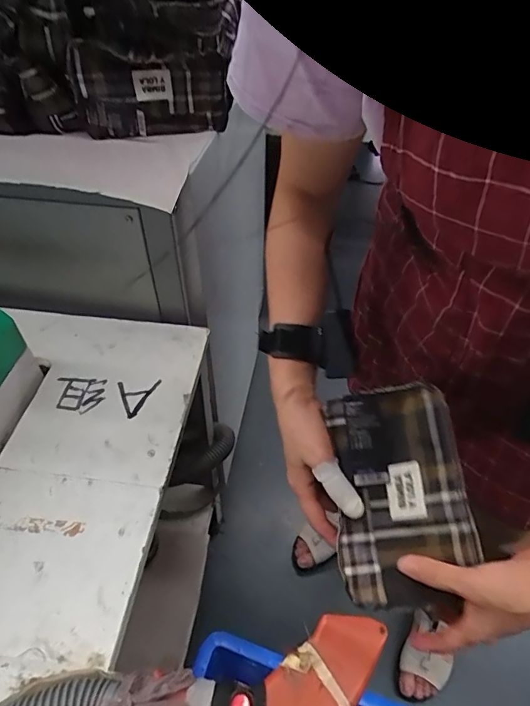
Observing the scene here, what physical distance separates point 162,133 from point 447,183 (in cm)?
47.6

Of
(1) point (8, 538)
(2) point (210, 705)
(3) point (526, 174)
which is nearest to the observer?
(3) point (526, 174)

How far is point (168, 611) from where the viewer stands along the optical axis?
852mm

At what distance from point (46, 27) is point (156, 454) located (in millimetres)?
522

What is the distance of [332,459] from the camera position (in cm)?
43.6

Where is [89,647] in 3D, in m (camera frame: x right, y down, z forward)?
(-0.156, 0.262, 0.405)

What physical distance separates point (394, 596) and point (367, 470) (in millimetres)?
111

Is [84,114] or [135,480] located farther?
[84,114]

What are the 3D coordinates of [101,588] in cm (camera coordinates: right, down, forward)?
(-15.9, 22.8, 44.1)

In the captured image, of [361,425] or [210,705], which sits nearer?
[210,705]

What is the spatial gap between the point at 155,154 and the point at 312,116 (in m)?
0.384

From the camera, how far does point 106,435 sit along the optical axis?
0.563 metres

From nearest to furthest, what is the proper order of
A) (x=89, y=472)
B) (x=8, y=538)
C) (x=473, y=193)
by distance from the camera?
1. (x=473, y=193)
2. (x=8, y=538)
3. (x=89, y=472)

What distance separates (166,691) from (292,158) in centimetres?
47.1

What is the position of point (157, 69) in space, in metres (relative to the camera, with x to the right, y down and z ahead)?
(-0.138, -0.365, 0.586)

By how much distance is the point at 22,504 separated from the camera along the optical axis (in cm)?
49.9

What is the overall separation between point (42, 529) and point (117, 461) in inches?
4.03

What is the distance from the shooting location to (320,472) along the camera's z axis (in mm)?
431

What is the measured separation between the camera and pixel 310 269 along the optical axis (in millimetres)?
473

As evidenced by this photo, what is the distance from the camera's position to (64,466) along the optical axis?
20.99 inches

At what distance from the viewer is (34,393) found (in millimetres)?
611

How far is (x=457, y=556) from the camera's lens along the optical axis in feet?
1.290

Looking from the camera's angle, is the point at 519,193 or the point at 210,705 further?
the point at 210,705
